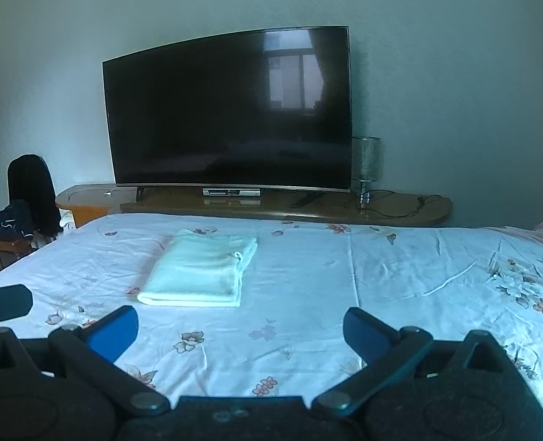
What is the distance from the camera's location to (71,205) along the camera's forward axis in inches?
57.92

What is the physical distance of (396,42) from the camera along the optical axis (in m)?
1.208

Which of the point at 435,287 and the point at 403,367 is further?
the point at 435,287

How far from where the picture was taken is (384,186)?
145.7 centimetres

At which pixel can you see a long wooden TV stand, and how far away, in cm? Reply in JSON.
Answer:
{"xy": [398, 206], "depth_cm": 126.2}

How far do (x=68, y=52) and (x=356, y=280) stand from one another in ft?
6.974

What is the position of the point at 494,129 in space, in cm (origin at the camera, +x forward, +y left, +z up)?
(121.7, -109.4, 45.5)

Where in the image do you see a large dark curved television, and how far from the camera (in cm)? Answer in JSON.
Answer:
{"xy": [229, 112], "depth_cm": 125.1}

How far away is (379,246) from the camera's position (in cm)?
75.5

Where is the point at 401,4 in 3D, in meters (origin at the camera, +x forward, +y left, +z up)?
(1.131, -0.631, 1.010)

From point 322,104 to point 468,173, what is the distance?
813 mm

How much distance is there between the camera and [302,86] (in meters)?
1.154

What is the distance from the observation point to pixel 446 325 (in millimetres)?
469

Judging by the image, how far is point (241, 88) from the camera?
120.3 cm

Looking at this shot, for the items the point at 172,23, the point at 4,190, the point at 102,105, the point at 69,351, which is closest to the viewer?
the point at 69,351

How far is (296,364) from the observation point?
0.412 m

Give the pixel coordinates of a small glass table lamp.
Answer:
(366,167)

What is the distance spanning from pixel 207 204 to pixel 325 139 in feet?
1.851

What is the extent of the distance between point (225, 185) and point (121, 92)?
0.685m

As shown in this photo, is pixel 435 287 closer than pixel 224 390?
No
